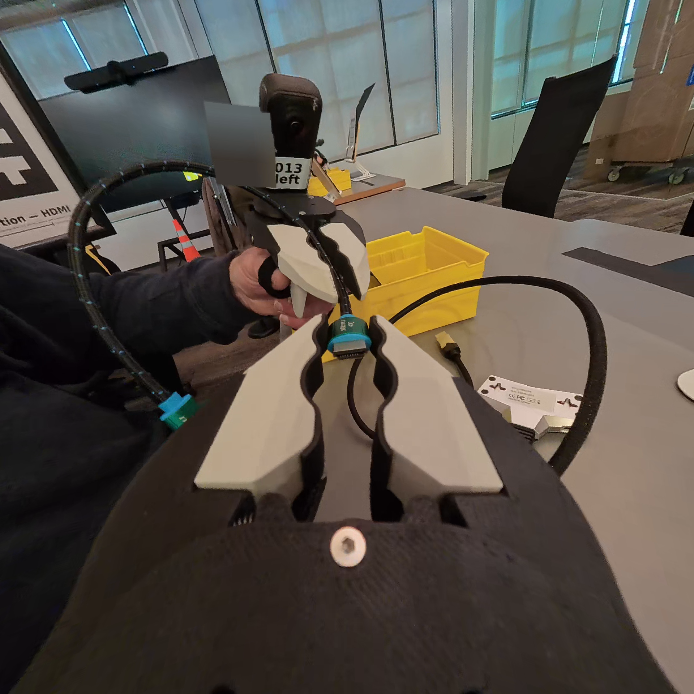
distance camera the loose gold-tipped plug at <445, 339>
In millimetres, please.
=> roughly 408mm
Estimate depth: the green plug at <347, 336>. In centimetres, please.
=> roughly 12.4cm
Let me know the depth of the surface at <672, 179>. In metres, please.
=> roughly 2.610m
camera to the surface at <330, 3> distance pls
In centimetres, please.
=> roughly 371.7cm
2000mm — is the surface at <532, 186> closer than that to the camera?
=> yes
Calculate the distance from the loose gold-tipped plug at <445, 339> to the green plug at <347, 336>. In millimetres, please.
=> roughly 315mm
